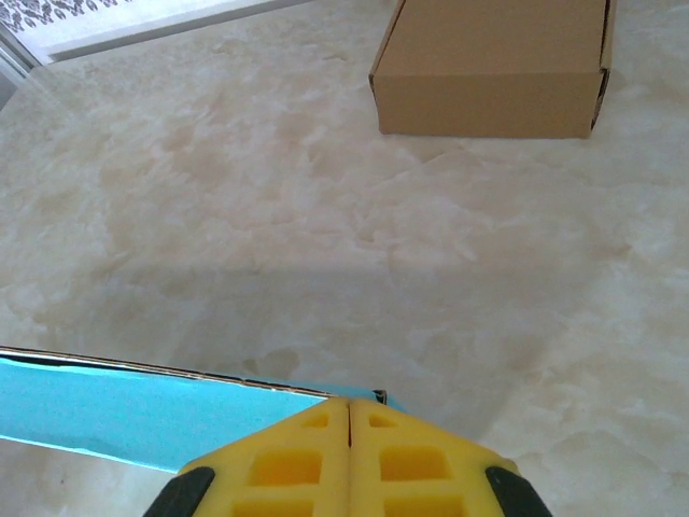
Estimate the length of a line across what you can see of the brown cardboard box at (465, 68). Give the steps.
Actual size: about 14.9 cm
Edge pixels: (373, 68), (609, 68)
Size in pixels = 609 - 373 = 236 px
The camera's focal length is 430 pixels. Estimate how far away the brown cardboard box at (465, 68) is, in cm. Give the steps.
Distance = focal length * actual size / size in pixels = 430 * 14.9 / 236 = 27.1 cm
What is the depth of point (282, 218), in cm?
33.1
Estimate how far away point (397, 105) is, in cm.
31.3
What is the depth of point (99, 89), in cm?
53.4
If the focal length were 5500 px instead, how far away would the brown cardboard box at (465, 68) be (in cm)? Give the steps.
Distance = focal length * actual size / size in pixels = 5500 * 14.9 / 236 = 347.2 cm
